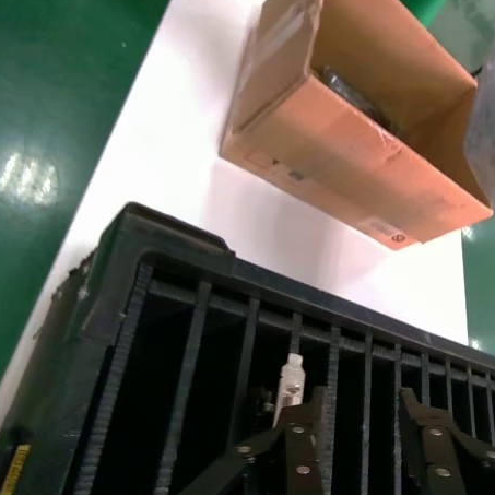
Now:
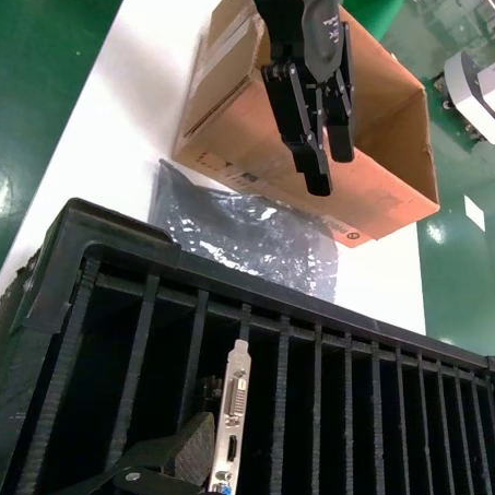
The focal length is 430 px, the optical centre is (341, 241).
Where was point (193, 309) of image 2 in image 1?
[245, 318]
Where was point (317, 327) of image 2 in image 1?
[367, 338]
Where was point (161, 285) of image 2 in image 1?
[213, 293]
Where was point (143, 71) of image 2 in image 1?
[192, 65]
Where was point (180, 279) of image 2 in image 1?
[233, 287]
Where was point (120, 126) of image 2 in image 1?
[169, 121]
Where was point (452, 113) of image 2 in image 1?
hidden
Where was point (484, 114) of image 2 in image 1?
out of view
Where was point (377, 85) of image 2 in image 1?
[428, 81]
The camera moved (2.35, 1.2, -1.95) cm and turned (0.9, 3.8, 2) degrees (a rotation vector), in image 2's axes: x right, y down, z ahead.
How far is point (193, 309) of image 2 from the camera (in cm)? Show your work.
In image 1: (245, 318)
Lens distortion: small
Corrected for the turn = (245, 318) rotated by (-0.9, -3.8, -2) degrees = (217, 330)
Disparity in x = 217 - 193 = 24 px
Pixels from centre = 217 - 341 = -124 px
Depth = (focal length * move right - pixels from centre * move ahead) / disparity = (430 * 2.35 - (-124) * (-1.95)) / 24 = (1010.5 - 241.8) / 24 = 768.7 / 24 = 32.0 cm
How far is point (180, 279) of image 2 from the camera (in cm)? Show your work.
In image 1: (233, 287)
Lens distortion: small
Corrected for the turn = (233, 287) rotated by (-0.9, -3.8, -2) degrees = (204, 299)
Disparity in x = 204 - 180 = 24 px
Pixels from centre = 204 - 341 = -137 px
Depth = (focal length * move right - pixels from centre * move ahead) / disparity = (430 * 2.35 - (-137) * (-1.95)) / 24 = (1010.5 - 267.15) / 24 = 743.35 / 24 = 31.0 cm
